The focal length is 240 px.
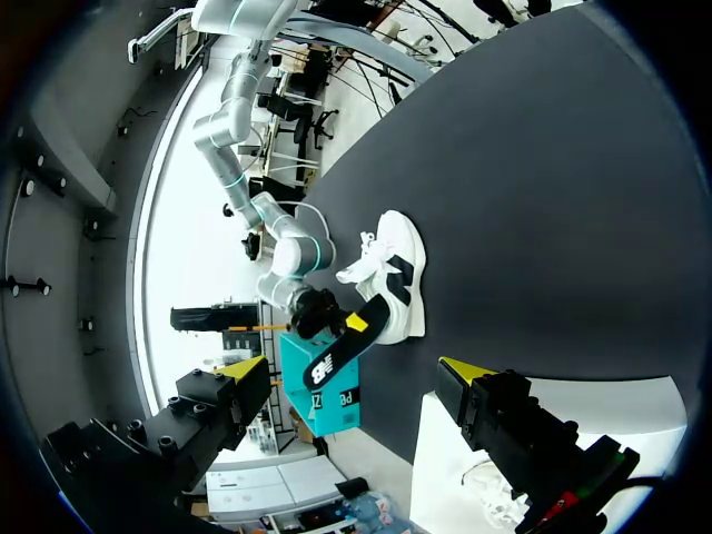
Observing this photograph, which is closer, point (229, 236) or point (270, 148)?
point (270, 148)

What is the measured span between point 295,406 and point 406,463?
139.3cm

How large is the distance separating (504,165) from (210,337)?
11.875 ft

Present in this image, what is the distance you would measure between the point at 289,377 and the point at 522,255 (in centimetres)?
99.1

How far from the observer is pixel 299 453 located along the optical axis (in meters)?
2.681

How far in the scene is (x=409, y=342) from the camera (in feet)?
1.664

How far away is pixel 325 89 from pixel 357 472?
5.805m

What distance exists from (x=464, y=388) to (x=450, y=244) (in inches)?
14.75

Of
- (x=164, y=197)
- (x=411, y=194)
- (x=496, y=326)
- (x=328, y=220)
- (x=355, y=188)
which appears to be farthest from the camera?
(x=164, y=197)

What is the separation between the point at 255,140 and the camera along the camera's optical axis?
339.6 cm

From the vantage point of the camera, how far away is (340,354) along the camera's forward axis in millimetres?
426

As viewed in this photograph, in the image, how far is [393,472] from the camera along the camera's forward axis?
1.556 metres

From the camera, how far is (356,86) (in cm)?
232.4

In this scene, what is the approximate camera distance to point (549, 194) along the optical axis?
24.5 cm

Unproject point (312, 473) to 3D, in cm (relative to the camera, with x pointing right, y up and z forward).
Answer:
(-56.7, -273.5, 230.1)

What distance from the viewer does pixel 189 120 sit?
9.019 feet

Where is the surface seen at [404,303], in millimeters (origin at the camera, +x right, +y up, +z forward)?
(99, -59, 448)

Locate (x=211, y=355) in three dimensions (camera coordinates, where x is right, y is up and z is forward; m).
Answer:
(-2.064, -1.202, 2.826)

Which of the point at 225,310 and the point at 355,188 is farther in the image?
the point at 225,310

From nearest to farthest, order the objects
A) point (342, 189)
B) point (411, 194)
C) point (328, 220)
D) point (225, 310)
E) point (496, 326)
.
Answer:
1. point (496, 326)
2. point (411, 194)
3. point (342, 189)
4. point (328, 220)
5. point (225, 310)

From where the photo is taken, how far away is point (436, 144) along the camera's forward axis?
17.22 inches

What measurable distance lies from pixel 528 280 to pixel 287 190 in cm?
268.4

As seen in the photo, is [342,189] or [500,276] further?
[342,189]
